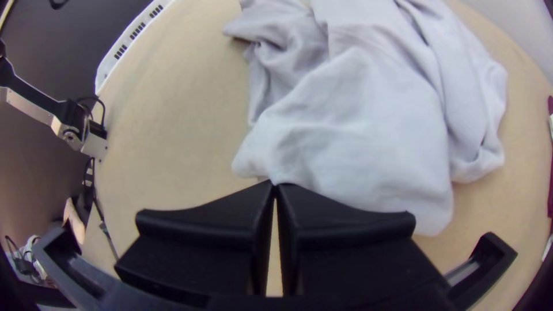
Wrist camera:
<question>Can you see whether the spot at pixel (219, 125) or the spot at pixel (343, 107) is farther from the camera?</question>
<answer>the spot at pixel (219, 125)</answer>
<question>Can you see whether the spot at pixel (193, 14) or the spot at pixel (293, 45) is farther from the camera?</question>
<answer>the spot at pixel (193, 14)</answer>
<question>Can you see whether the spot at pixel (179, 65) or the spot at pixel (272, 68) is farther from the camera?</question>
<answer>the spot at pixel (179, 65)</answer>
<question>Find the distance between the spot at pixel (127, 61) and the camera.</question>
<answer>44.6 cm</answer>
